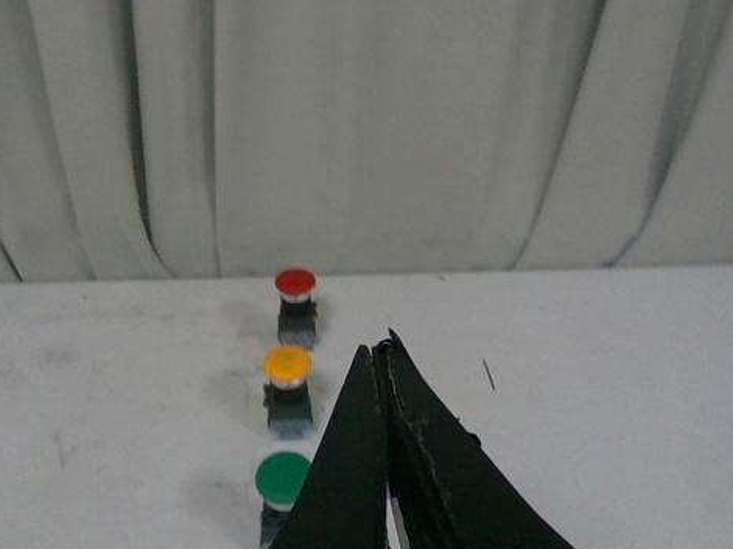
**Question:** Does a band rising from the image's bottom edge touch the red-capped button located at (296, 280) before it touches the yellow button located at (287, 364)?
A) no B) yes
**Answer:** A) no

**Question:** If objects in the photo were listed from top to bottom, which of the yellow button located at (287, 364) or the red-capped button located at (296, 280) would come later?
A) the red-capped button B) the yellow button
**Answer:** B) the yellow button

